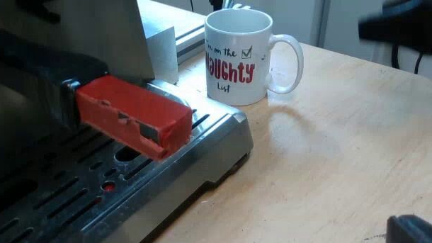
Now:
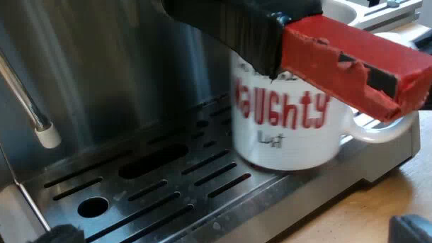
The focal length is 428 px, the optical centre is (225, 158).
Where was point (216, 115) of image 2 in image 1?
[66, 144]
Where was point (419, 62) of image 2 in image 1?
[175, 114]
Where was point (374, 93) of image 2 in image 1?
[146, 141]
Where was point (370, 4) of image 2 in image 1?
[214, 8]
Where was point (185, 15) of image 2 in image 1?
out of view
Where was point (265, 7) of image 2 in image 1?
[58, 75]
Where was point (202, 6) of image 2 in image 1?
[6, 72]
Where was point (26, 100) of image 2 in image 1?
out of view
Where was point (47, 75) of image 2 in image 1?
out of view
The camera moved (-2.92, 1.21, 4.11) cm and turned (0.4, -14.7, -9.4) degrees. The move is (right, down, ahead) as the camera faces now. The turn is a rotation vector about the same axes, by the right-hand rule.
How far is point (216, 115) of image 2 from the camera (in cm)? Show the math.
Same point in image 1: (66, 144)
Lens distortion: small
Without the rotation = (66, 144) rotated by (-0.4, 14.7, 9.4) degrees = (186, 132)
Shift in x = 186 - 216 = -30 px
Pixels from centre = 186 - 225 = -39 px
Depth = (focal length * move right - pixels from centre * move ahead) / shift = (428 * (-2.92) - (-39) * 4.11) / (-30) = (-1249.76 - (-160.29)) / (-30) = -1089.47 / (-30) = 36.3 cm
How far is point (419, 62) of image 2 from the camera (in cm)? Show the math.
Same point in image 1: (175, 114)
Lens distortion: small
Without the rotation = (175, 114) rotated by (-0.4, 14.7, 9.4) degrees = (293, 118)
Shift in x = 293 - 419 = -126 px
Pixels from centre = 293 - 225 = 68 px
Depth = (focal length * move right - pixels from centre * move ahead) / shift = (428 * (-2.92) - 68 * 4.11) / (-126) = (-1249.76 - 279.48) / (-126) = -1529.24 / (-126) = 12.1 cm
